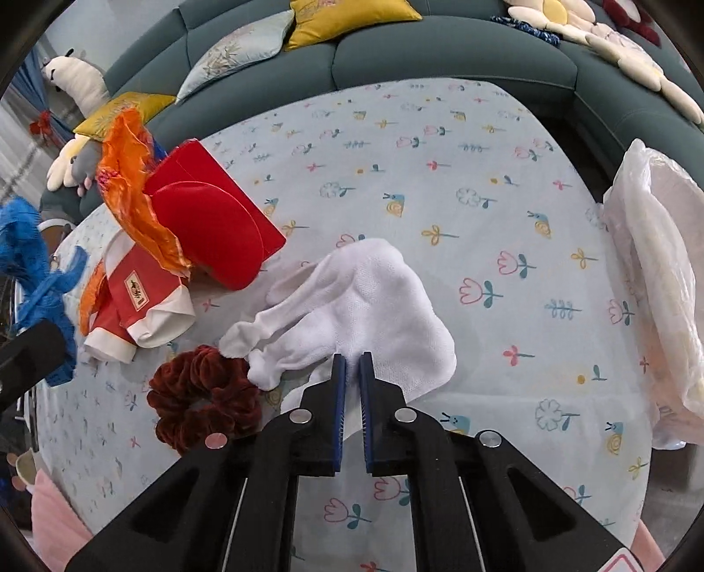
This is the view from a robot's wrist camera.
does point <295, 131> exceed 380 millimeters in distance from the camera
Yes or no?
no
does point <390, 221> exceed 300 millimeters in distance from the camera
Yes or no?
no
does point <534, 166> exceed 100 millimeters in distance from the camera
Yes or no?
yes
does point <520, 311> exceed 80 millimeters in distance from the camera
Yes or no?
yes
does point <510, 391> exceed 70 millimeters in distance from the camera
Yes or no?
yes
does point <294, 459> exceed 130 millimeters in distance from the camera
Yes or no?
no
